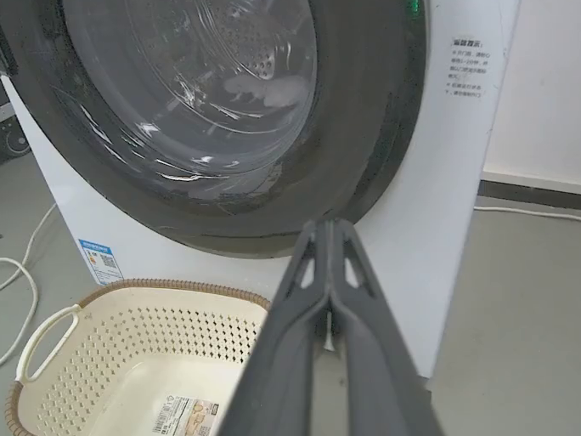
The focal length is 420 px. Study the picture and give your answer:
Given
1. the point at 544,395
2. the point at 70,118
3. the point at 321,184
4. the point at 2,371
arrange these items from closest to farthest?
the point at 321,184 < the point at 70,118 < the point at 544,395 < the point at 2,371

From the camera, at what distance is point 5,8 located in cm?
45.4

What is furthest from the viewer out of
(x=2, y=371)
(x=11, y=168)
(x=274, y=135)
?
(x=11, y=168)

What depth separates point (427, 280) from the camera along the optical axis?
0.482 meters

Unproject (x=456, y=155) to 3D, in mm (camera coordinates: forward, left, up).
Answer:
(376, -154, 59)

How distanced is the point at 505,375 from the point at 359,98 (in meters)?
0.523

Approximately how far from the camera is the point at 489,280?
77.3cm

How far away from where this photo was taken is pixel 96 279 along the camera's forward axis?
78.4 cm

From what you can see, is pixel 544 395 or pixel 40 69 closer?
pixel 40 69

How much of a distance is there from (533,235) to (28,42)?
0.929 meters

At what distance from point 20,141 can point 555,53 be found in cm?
145.1

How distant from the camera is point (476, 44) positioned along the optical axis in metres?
0.317

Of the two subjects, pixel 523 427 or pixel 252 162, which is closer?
pixel 252 162

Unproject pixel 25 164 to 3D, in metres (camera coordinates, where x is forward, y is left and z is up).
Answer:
(1.294, 0.803, 0.163)

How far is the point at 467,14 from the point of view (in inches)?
12.08

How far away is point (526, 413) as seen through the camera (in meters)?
0.572

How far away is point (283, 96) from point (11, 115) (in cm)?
112.8

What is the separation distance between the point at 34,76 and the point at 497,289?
79.1cm

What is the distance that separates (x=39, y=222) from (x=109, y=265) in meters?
0.428

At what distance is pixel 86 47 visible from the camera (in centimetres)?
48.6

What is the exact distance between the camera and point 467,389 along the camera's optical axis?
610 mm

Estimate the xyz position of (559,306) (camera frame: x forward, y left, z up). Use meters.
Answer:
(0.710, -0.479, -0.158)

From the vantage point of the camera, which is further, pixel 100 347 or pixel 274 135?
pixel 100 347
